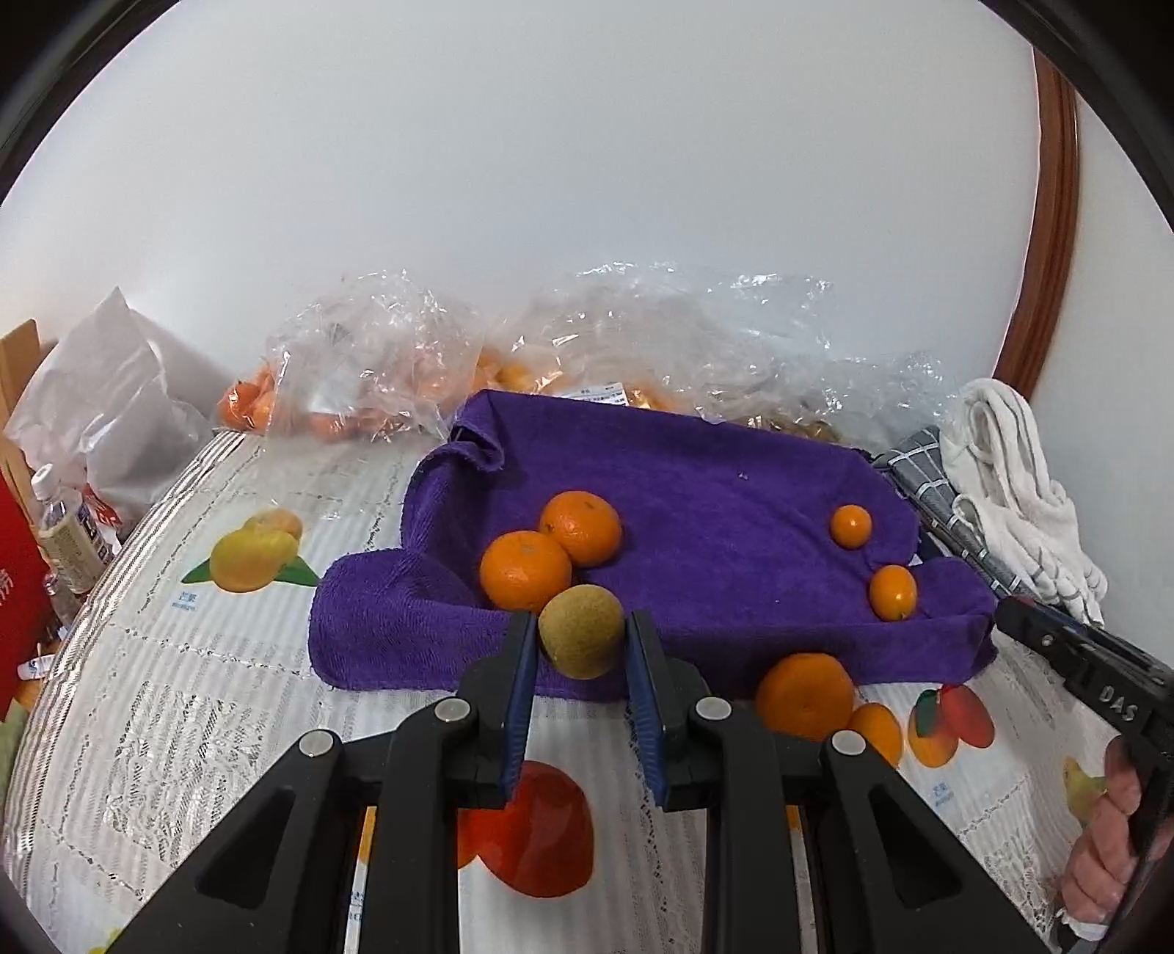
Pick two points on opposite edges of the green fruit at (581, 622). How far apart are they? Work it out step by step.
Actual size ~ 2.5 cm
Opposite edges: (581, 585), (581, 679)
Apparent size = 679 - 585 = 94 px
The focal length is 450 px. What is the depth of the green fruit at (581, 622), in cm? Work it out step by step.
Depth = focal length * actual size / apparent size = 450 * 2.5 / 94 = 12.0 cm
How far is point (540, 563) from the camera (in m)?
0.19
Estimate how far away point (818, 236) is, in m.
0.35
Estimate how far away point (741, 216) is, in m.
0.34
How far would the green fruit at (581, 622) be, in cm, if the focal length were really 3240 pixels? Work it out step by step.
Depth = focal length * actual size / apparent size = 3240 * 2.5 / 94 = 86.2 cm
